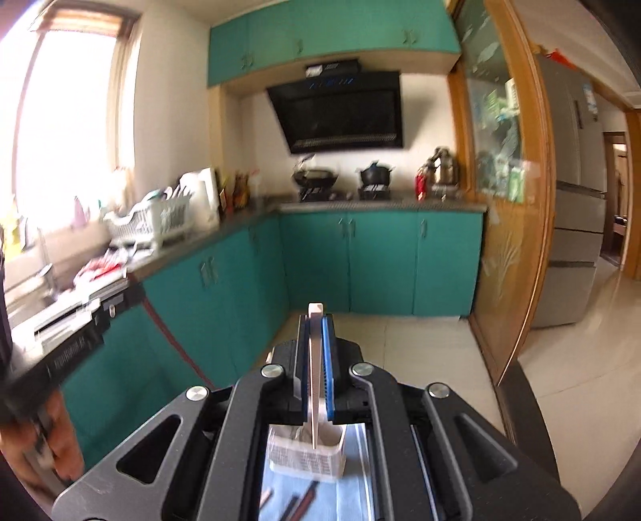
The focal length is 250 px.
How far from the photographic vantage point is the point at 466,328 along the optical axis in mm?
1402

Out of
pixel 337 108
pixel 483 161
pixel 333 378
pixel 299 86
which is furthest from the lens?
pixel 337 108

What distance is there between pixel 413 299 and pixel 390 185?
2.892ft

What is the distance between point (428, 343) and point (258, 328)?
102.4cm

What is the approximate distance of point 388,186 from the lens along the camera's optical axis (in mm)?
1566

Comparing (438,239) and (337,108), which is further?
(337,108)

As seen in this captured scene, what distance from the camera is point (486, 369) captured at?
3.382 ft

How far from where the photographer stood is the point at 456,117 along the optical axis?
144.3 centimetres

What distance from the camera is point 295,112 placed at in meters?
1.54

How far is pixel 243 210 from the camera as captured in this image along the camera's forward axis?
59.32 inches

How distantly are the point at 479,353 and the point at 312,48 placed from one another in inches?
86.42

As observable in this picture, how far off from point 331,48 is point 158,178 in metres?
1.36

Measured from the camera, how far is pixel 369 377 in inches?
2.94

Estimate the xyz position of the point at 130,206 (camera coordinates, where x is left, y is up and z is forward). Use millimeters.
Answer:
(1002, 288, 1022)

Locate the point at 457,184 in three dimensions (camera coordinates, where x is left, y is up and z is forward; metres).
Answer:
(-1.051, 0.567, 1.573)

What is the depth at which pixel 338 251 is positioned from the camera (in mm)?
1547

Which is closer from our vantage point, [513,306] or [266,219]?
[513,306]
